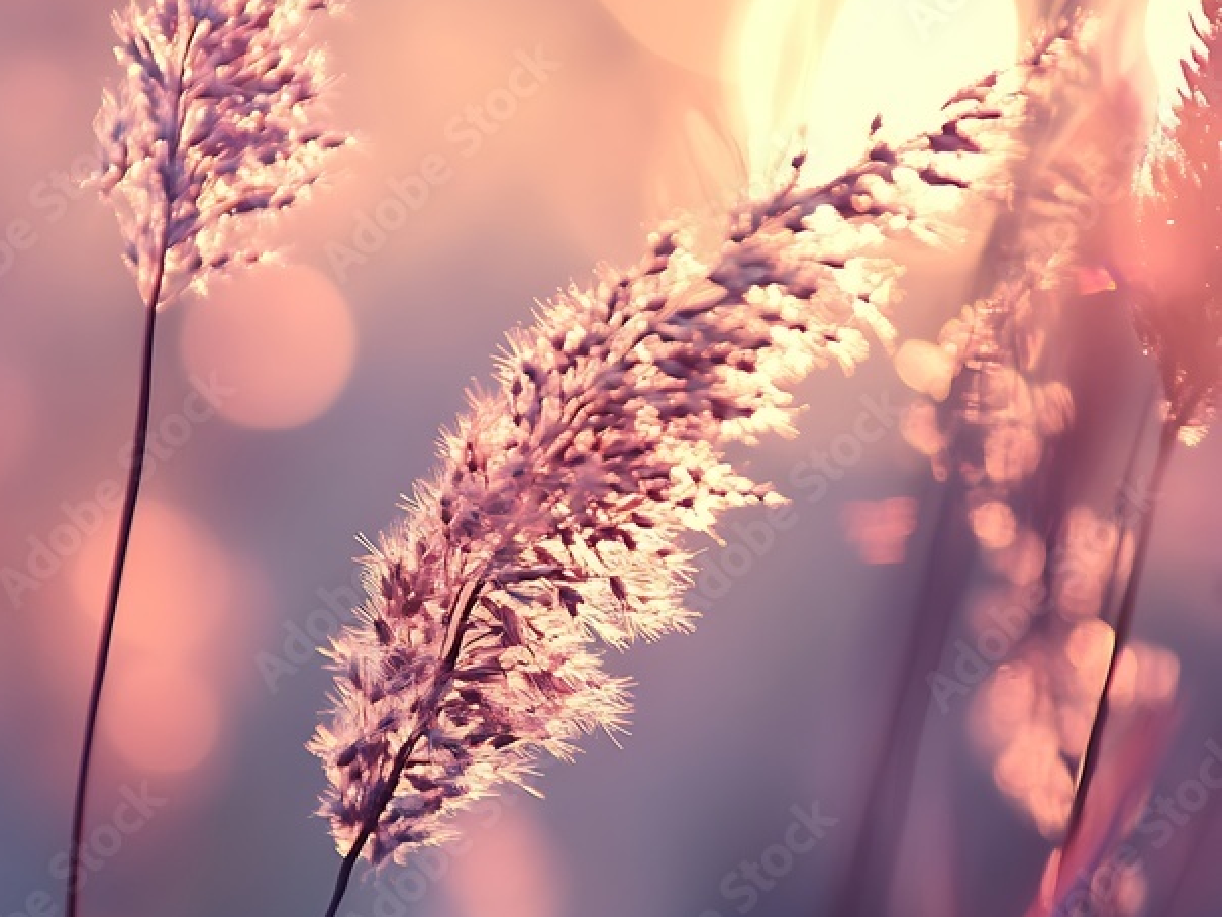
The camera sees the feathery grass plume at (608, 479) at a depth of 8 in.
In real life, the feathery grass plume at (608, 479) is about 4 in long.
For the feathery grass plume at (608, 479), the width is 1 in.
